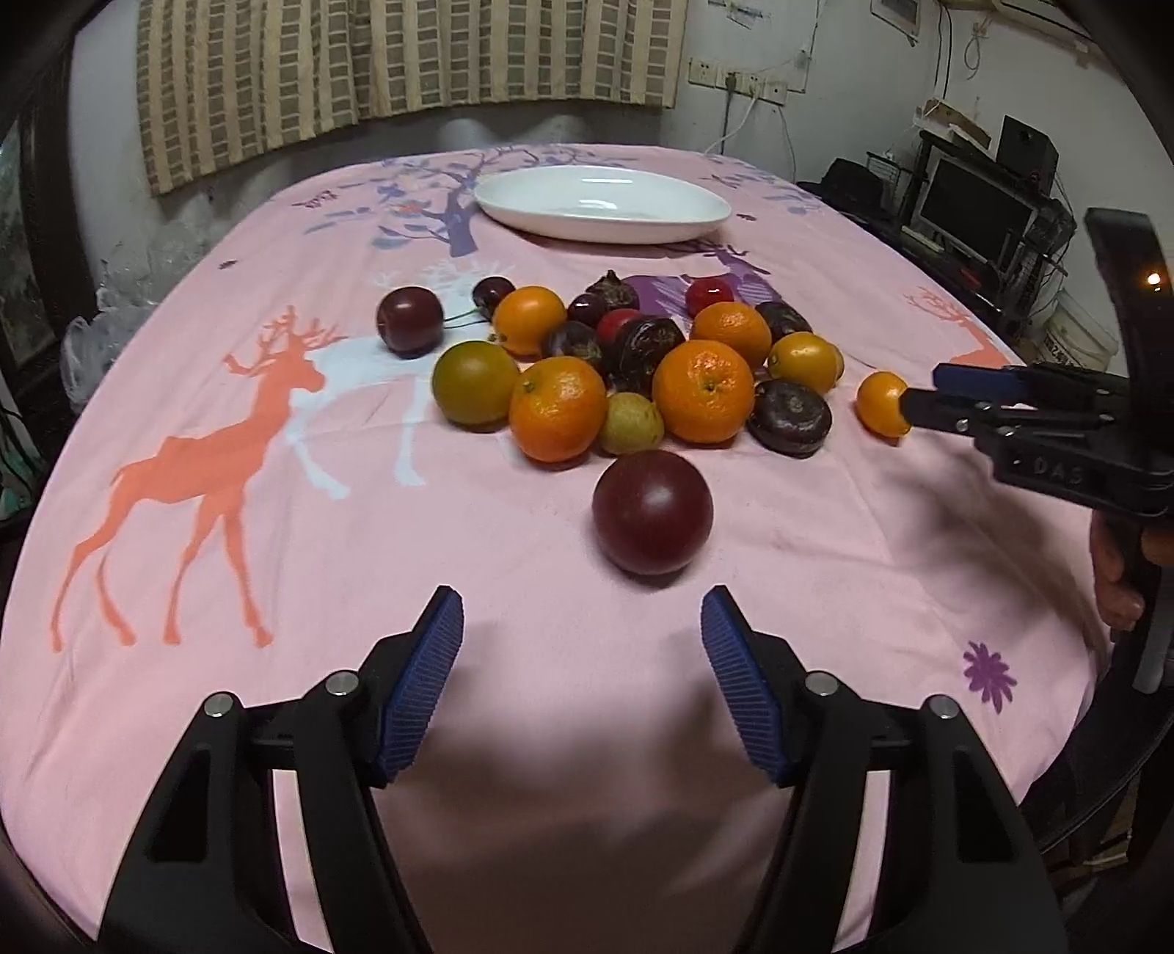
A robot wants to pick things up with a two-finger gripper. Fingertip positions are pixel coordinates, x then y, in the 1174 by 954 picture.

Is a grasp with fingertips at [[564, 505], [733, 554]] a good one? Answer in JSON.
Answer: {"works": true}

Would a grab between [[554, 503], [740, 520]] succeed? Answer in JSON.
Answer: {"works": true}

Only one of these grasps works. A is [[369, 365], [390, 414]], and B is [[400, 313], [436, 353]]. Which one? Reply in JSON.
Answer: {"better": "B", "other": "misses"}

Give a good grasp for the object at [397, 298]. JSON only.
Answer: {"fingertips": [[365, 325], [470, 333]]}

